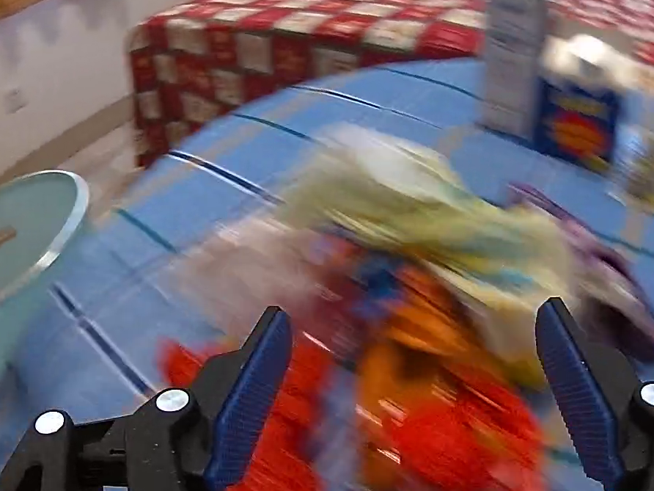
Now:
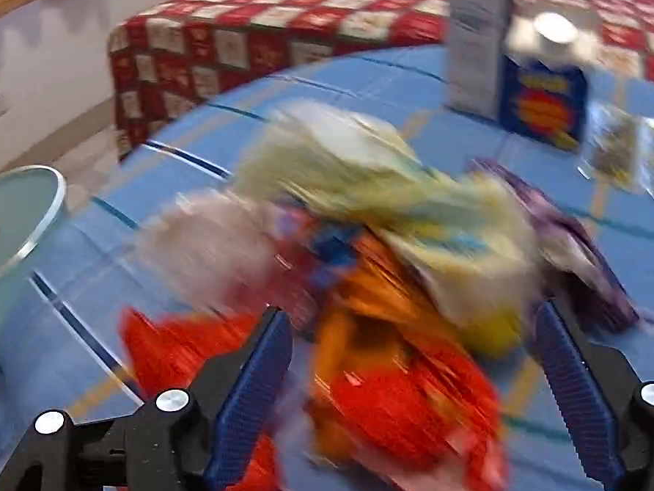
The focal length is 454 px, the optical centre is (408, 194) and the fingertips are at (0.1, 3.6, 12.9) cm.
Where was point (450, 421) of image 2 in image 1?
[493, 453]
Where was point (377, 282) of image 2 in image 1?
[423, 315]
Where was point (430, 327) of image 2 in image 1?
[475, 360]
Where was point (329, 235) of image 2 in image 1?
[377, 266]
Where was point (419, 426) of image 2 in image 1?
[462, 457]
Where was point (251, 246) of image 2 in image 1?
[292, 275]
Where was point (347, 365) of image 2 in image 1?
[389, 395]
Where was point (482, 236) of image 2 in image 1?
[528, 270]
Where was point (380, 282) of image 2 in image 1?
[426, 315]
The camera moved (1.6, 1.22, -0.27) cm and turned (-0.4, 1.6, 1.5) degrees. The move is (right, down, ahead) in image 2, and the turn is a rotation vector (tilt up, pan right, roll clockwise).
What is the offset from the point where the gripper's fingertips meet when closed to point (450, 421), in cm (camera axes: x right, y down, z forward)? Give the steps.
Same point in image 1: (493, 453)
Lens distortion: too large to triangulate
Depth ≈ 14.9 cm
Right of the camera ≈ 1.5 cm
Down from the camera ≈ 8.2 cm
Offset = (right, down, depth) - fingertips = (1.5, 8.2, 14.9) - (0.1, 3.6, 12.9) = (1.4, 4.6, 2.0) cm
Would closing now pinch that exact spot? no
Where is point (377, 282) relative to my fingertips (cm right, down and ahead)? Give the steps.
Same point in image 1: (423, 315)
Lens distortion: small
Without the rotation = (423, 315) rotated by (0.4, -1.6, -1.5) degrees = (413, 311)
Parallax in x = 413 - 377 = 36 px
Pixels from centre = 413 - 408 = 5 px
Depth = (focal length * move right - pixels from centre * move ahead) / parallax = (454 * 1.6 - 5 * (-0.27)) / 36 = (726.4 - (-1.35)) / 36 = 727.75 / 36 = 20.2 cm
Right of the camera = (x - centre x) * depth / focal length = (377 - 408) * 20.2 / 454 = -1.4 cm
Down from the camera = (y - centre y) * depth / focal length = (282 - 194) * 20.2 / 454 = 3.9 cm
Offset = (right, down, depth) - fingertips = (-1.4, 3.9, 20.2) - (0.1, 3.6, 12.9) = (-1.5, 0.3, 7.3) cm
Would closing now pinch that exact spot? no
